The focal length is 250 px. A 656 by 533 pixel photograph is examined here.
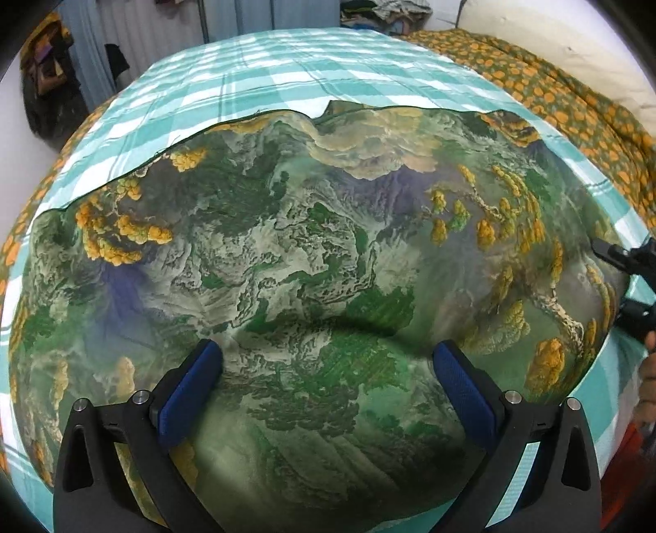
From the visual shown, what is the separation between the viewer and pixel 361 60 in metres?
0.487

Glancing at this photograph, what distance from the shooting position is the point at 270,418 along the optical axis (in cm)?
9.1

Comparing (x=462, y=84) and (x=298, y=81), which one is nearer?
(x=298, y=81)

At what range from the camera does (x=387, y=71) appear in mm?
441

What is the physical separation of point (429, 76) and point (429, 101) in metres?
0.244

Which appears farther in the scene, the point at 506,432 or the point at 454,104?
the point at 454,104

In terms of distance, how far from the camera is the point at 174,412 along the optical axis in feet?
0.199

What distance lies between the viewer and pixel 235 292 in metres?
0.124

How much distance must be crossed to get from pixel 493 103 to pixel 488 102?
1.5 centimetres

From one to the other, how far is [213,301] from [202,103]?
392 mm

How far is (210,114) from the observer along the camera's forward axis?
0.977 ft

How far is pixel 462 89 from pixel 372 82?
0.278m

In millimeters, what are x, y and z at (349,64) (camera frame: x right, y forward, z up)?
(53, 449, 492)

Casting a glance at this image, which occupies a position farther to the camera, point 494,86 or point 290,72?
point 494,86

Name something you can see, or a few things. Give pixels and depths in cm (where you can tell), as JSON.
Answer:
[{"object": "orange-dotted green blanket", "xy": [566, 103]}, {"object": "teal-and-white checked sheet", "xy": [266, 78], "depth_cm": 37.5}]

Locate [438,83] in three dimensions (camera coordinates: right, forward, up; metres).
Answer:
(0.272, 0.439, 0.458)

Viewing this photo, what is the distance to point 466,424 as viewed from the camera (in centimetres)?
6.8

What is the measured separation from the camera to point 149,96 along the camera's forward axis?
1.313 ft
